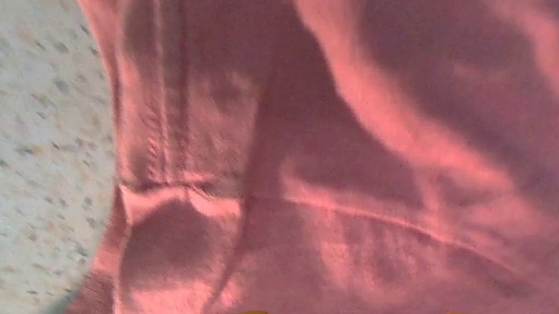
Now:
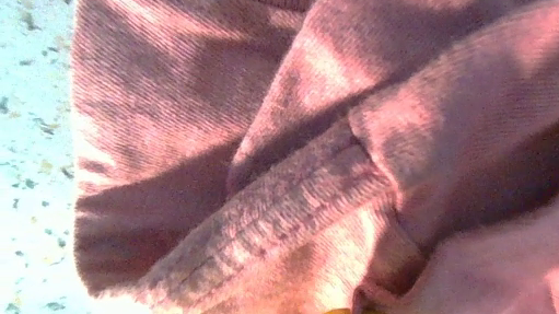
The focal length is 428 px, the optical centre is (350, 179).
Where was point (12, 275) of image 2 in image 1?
out of view
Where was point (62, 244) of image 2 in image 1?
out of view
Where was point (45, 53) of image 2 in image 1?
out of view
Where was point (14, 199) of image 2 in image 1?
out of view
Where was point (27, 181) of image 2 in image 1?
out of view
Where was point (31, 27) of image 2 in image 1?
out of view
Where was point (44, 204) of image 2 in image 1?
out of view
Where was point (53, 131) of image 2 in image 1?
out of view
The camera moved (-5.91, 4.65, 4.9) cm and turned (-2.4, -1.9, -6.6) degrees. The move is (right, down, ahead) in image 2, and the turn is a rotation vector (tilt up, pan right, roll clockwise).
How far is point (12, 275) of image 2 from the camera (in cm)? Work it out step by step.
In image 1: out of view, so can't triangulate
Estimated depth ≈ 10.3 cm
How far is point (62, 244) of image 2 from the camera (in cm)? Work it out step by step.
In image 1: out of view, so can't triangulate
Estimated depth ≈ 10.2 cm
